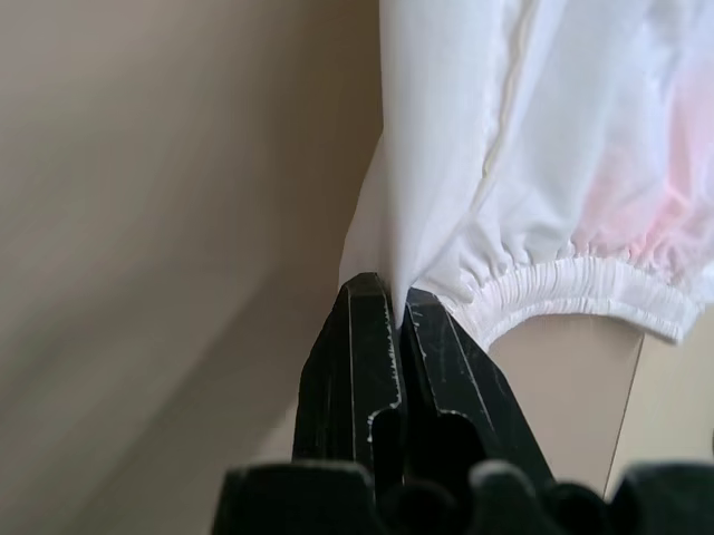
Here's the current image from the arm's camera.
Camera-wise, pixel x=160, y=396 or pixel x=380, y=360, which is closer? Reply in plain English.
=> Pixel x=380, y=360 is closer to the camera.
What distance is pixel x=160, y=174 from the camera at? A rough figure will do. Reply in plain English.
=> Looks like 0.09 meters.
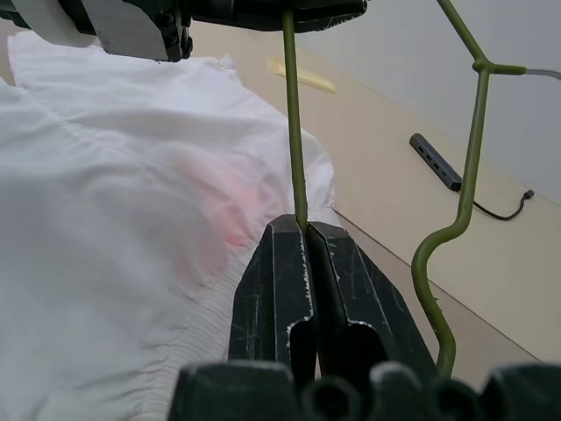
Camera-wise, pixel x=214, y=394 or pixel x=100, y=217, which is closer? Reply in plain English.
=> Pixel x=214, y=394 is closer to the camera.
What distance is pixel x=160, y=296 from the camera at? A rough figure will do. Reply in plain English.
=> Looks like 0.21 meters.
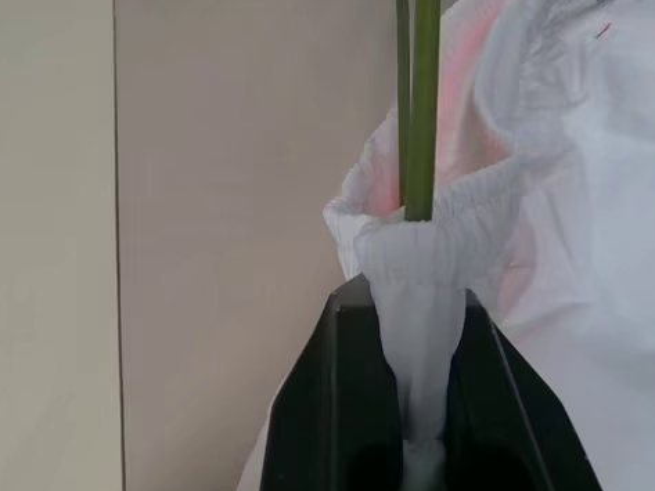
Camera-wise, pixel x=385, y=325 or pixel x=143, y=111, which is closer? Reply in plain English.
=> Pixel x=385, y=325 is closer to the camera.
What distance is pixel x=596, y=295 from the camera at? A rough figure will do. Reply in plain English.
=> Looks like 0.19 meters.
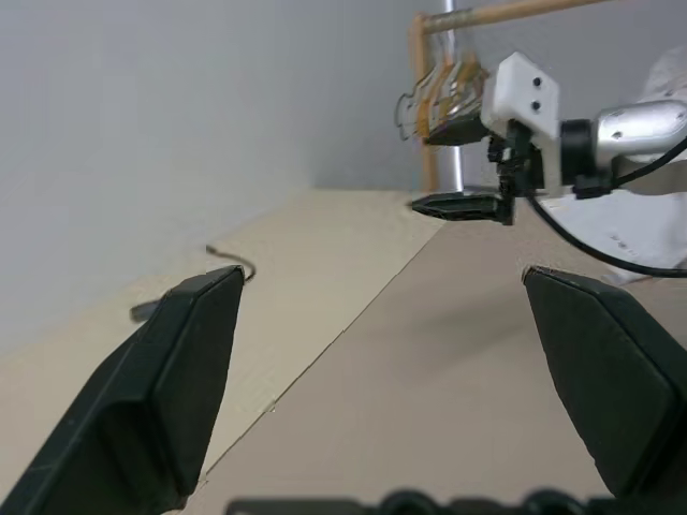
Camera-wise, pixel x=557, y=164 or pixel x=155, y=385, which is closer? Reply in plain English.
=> Pixel x=155, y=385 is closer to the camera.
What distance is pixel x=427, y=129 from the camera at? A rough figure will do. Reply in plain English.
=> Looks like 0.69 meters.
